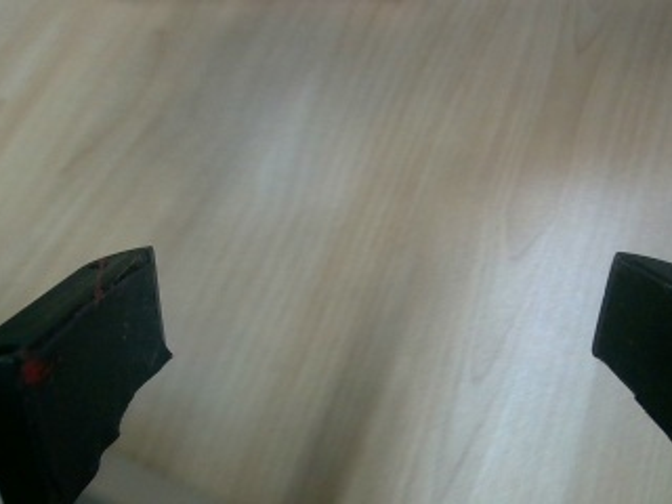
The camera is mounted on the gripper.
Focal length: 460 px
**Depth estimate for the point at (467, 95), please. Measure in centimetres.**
23.9 cm

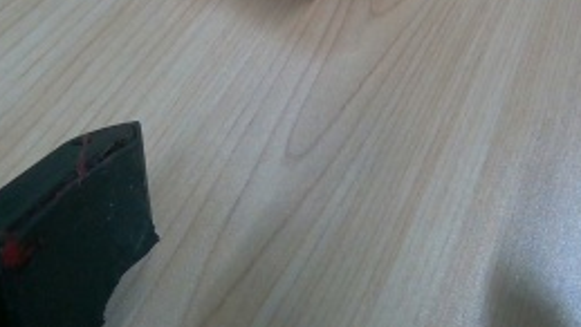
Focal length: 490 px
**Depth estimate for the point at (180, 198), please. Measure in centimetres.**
12.9 cm

